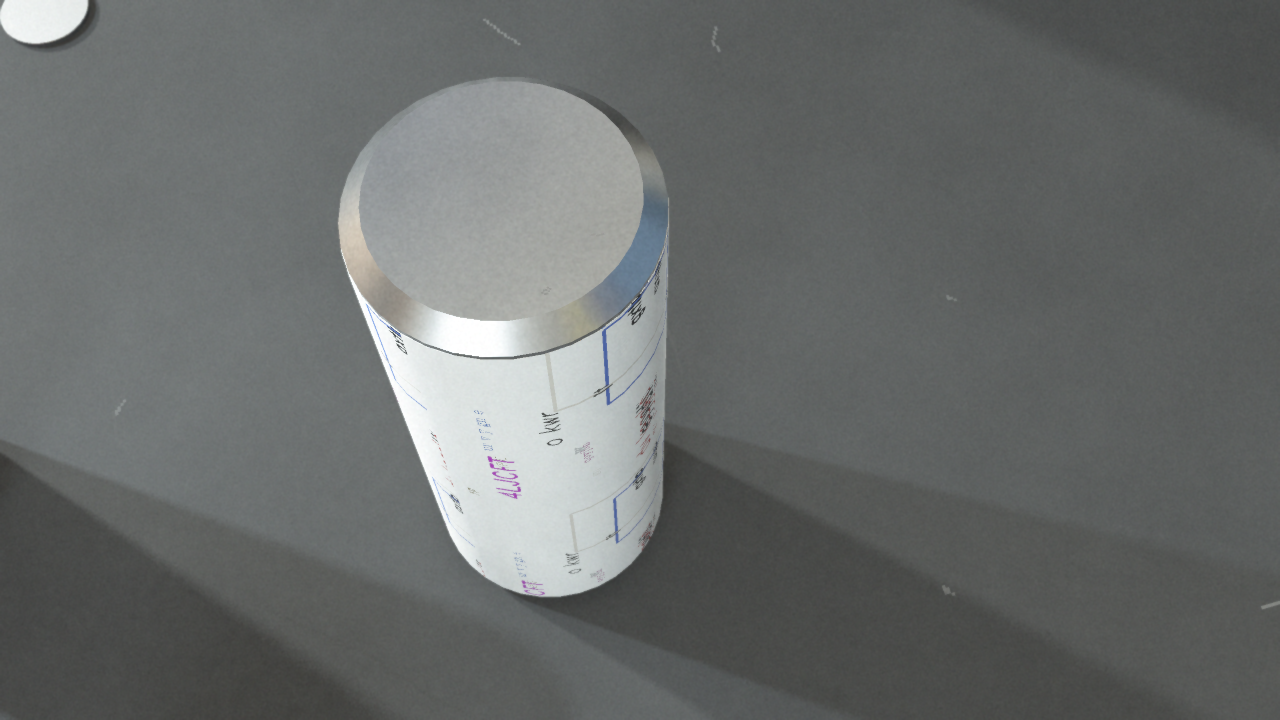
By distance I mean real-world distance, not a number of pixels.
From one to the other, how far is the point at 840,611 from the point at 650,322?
12.4 cm

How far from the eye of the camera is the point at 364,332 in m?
0.359

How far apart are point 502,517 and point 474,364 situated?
0.070m

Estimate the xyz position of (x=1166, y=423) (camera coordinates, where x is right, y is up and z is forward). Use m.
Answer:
(0.132, -0.016, 0.346)

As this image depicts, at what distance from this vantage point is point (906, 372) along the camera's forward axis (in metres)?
0.353

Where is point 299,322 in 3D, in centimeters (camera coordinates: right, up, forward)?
(-8.9, 1.0, 36.0)

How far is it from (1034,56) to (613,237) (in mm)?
228

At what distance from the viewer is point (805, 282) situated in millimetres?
364

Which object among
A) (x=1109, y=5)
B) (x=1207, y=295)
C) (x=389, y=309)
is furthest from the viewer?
(x=1109, y=5)

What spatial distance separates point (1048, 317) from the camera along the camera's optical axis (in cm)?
35.9

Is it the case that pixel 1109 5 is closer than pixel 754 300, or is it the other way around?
pixel 754 300

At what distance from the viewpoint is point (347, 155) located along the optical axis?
383mm

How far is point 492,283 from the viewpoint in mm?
211

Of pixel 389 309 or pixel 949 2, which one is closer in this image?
pixel 389 309

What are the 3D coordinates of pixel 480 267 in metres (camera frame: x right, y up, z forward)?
(-0.025, 0.014, 0.212)

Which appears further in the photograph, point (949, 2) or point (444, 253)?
point (949, 2)

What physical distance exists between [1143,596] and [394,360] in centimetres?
19.5

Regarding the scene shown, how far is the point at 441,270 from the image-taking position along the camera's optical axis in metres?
0.212

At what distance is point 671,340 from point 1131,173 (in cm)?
13.7

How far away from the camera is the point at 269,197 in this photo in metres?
0.377

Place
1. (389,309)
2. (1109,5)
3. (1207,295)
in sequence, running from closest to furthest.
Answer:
1. (389,309)
2. (1207,295)
3. (1109,5)

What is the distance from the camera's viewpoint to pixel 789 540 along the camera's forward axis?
0.333m

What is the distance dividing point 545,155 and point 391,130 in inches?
1.01
